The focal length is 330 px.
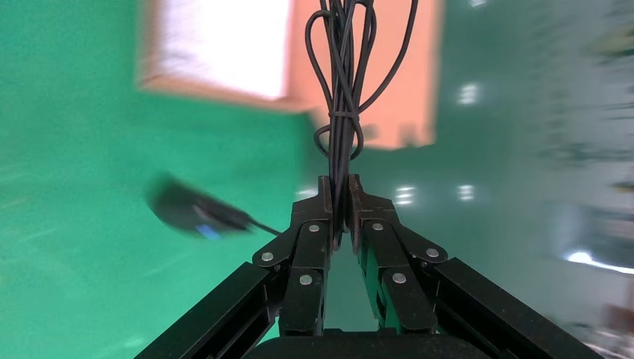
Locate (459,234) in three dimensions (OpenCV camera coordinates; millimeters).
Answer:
(304, 111, 706)

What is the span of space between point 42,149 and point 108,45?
4.46 inches

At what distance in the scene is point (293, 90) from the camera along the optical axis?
0.42 metres

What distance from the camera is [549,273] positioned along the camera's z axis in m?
0.79

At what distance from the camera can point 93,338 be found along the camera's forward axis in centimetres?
31.8

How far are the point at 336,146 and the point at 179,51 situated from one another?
0.945ft

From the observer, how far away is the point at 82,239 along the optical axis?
0.31 metres

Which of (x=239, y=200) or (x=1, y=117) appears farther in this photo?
(x=239, y=200)

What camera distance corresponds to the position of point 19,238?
279 mm

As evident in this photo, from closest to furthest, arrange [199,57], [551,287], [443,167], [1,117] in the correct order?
1. [1,117]
2. [199,57]
3. [443,167]
4. [551,287]

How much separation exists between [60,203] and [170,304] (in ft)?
0.50

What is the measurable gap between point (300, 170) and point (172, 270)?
0.21 metres

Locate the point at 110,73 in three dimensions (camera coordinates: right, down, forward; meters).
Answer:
(-0.202, -0.106, 0.313)

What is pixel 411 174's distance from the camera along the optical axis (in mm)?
633

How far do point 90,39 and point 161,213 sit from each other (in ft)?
0.59

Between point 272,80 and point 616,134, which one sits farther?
point 616,134

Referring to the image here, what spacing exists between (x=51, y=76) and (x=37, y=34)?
3.5cm

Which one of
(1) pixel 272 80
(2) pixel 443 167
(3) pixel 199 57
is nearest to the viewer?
(3) pixel 199 57

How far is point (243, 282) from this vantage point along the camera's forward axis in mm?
91

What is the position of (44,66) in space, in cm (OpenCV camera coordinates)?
(-23.9, -10.2, 28.2)

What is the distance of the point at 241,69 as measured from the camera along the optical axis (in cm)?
39.6

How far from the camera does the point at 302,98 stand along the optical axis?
0.42 meters
